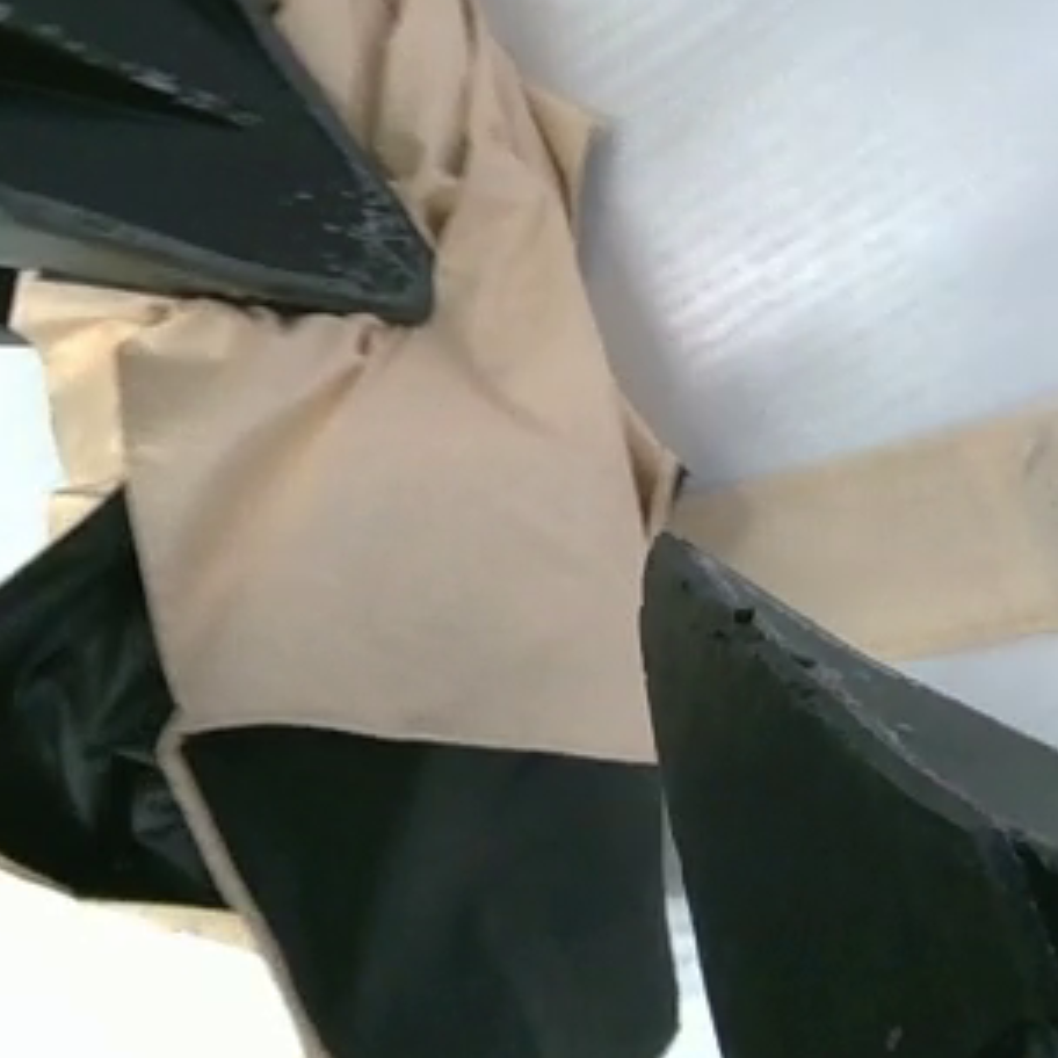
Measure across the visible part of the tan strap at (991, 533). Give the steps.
Real size: about 3.1 cm
Edge pixels: (963, 421), (1017, 637)
Size in the image = sqrt((1017 - 963)^2 + (637 - 421)^2) = 223 px
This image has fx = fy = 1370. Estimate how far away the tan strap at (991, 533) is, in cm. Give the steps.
Depth = focal length * real size / size in the image = 1370 * 3.1 / 223 = 19.0 cm
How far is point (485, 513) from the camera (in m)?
0.180
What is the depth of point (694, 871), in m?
0.130
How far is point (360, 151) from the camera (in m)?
0.185
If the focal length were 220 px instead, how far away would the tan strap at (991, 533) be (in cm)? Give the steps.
Depth = focal length * real size / size in the image = 220 * 3.1 / 223 = 3.1 cm
